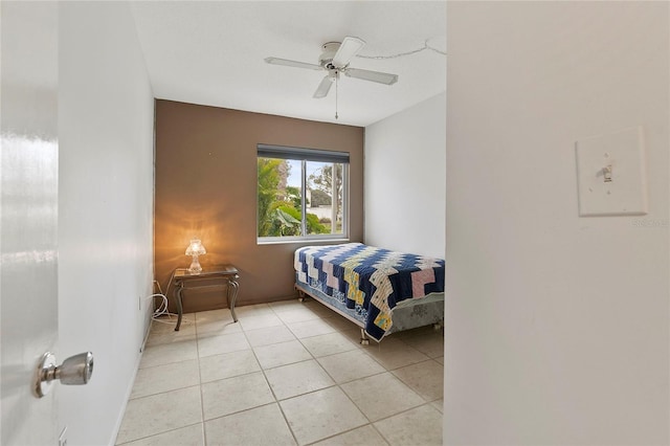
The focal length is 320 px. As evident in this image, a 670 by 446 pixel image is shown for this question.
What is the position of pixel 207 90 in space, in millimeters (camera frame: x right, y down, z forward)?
(-1324, -1379, 3283)

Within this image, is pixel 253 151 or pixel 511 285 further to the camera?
pixel 253 151

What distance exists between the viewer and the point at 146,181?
2.84 meters

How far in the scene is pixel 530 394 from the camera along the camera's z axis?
0.65 metres

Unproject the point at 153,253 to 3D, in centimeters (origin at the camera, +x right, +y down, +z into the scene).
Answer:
(-201, 34, 348)

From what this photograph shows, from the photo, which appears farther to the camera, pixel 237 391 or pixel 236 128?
pixel 236 128

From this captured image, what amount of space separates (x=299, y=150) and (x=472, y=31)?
365 centimetres

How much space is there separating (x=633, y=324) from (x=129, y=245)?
2.34 m

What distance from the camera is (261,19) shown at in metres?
2.10

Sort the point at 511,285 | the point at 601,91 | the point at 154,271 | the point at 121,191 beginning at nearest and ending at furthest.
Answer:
1. the point at 601,91
2. the point at 511,285
3. the point at 121,191
4. the point at 154,271

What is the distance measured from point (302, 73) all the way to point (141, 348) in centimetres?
273

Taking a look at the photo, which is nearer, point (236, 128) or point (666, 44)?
point (666, 44)

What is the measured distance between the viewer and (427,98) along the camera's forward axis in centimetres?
355

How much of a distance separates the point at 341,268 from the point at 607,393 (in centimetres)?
259

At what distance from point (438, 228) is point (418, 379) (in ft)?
5.57

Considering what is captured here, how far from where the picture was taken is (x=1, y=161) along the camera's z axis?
418mm

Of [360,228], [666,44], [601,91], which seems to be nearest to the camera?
[666,44]

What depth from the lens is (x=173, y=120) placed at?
11.9ft

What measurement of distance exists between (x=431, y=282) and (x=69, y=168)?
2.61 meters

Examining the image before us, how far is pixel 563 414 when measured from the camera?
586 millimetres

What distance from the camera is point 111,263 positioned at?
1.56m

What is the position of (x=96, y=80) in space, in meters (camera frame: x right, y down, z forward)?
(-1.00, -0.60, 1.32)

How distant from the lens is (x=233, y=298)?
3371 mm
